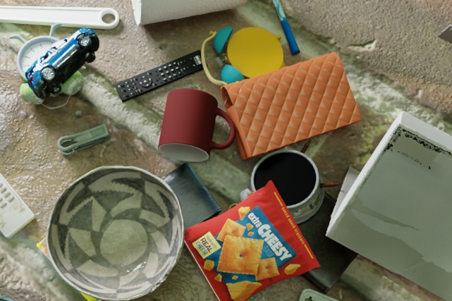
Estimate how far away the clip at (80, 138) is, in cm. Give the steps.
Edges: (58, 148), (108, 130)
True span ≈ 7.6 cm
Apparent span = √((108 − 58)² + (148 − 130)²) = 53 px
Focal length ≈ 650 px
Distance from the camera = focal length × true span ÷ apparent span = 650 × 7.6 ÷ 53 = 93.2 cm
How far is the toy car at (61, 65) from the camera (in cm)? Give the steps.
Edges: (96, 33), (33, 96)
True span ≈ 12.3 cm
Apparent span = √((96 − 33)² + (96 − 33)²) = 89 px
Distance from the camera = focal length × true span ÷ apparent span = 650 × 12.3 ÷ 89 = 89.8 cm
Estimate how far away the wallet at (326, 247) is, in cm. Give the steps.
Edges: (326, 193), (324, 292)
True span ≈ 13.8 cm
Apparent span = √((326 − 324)² + (292 − 193)²) = 99 px
Distance from the camera = focal length × true span ÷ apparent span = 650 × 13.8 ÷ 99 = 90.6 cm
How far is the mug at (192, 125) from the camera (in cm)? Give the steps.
Edges: (160, 132), (235, 132)
True span ≈ 10.6 cm
Apparent span = 235 − 160 = 75 px
Distance from the camera = focal length × true span ÷ apparent span = 650 × 10.6 ÷ 75 = 91.9 cm
